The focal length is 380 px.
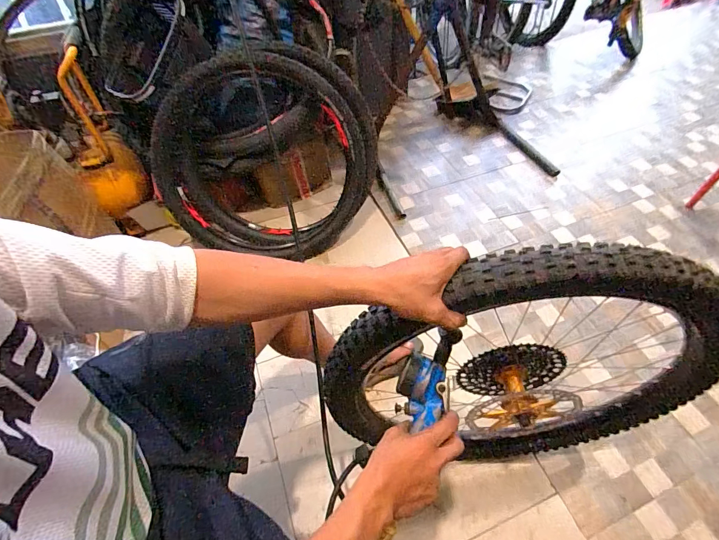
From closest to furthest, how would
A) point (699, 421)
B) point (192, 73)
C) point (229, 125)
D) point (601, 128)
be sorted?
point (699, 421)
point (192, 73)
point (229, 125)
point (601, 128)

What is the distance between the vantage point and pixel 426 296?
1.443 ft

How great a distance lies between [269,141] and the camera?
4.400 ft

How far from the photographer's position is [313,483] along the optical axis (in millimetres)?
919

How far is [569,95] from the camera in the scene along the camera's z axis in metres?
2.000

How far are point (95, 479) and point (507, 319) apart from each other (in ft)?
3.780

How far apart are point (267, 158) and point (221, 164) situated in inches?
6.31

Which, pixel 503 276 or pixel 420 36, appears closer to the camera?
pixel 503 276

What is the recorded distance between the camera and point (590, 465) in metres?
0.906

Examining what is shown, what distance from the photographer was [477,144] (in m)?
1.762

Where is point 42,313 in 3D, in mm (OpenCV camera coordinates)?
(-231, 31, 284)

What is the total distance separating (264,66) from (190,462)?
3.655ft

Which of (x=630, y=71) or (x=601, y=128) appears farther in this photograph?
(x=630, y=71)

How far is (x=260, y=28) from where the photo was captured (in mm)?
1272

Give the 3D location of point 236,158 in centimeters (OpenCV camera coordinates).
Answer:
(-43.6, -39.9, 136.4)

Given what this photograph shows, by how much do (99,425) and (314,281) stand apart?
23.6cm

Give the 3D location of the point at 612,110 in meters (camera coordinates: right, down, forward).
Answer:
(1.334, -0.838, 1.916)

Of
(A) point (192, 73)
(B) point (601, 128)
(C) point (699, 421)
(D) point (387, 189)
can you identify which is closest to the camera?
(C) point (699, 421)

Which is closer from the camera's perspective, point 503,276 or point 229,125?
point 503,276

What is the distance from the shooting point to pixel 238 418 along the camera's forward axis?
0.588 metres

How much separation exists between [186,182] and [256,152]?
0.276 metres

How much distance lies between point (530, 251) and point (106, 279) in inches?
17.39

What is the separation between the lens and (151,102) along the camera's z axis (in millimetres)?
1209
